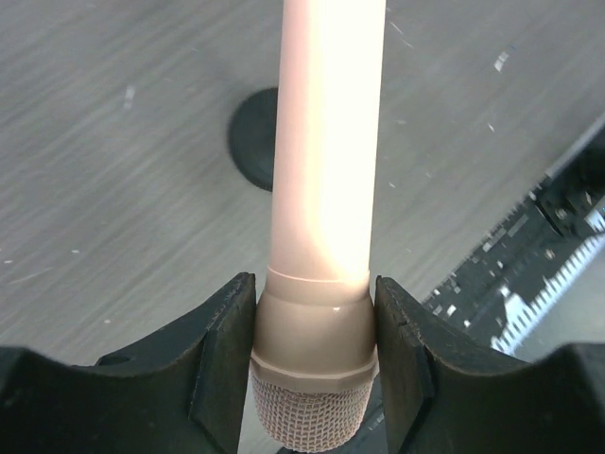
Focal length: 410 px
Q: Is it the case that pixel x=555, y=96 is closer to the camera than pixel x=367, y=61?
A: No
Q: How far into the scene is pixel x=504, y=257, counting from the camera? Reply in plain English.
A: Roughly 0.500 metres.
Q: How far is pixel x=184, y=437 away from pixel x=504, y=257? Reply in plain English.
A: The distance is about 0.509 metres.
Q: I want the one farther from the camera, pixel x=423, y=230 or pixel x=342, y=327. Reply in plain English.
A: Pixel x=423, y=230, it's more distant.
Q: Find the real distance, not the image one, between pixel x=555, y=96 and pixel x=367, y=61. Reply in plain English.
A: My estimate is 0.535 metres.
